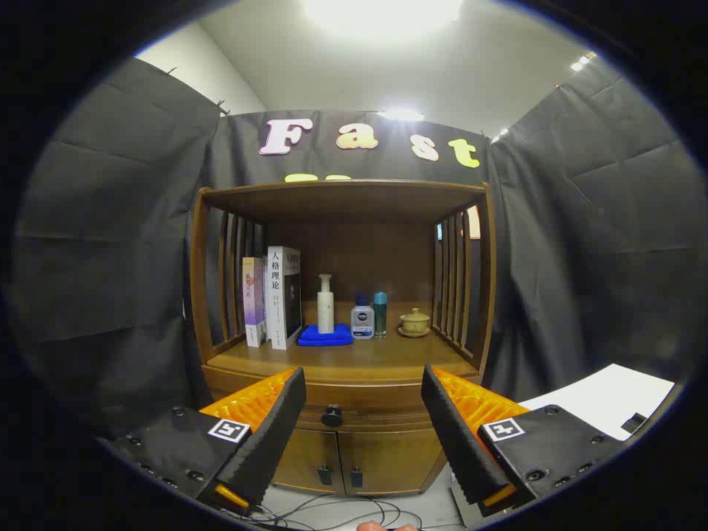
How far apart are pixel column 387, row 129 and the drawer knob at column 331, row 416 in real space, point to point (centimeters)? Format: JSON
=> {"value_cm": 128.6}
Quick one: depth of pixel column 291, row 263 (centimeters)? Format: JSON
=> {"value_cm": 61.2}
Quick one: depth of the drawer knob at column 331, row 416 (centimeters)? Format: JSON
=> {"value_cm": 32.8}
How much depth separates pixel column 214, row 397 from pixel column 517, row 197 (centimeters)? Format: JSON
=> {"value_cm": 63.3}
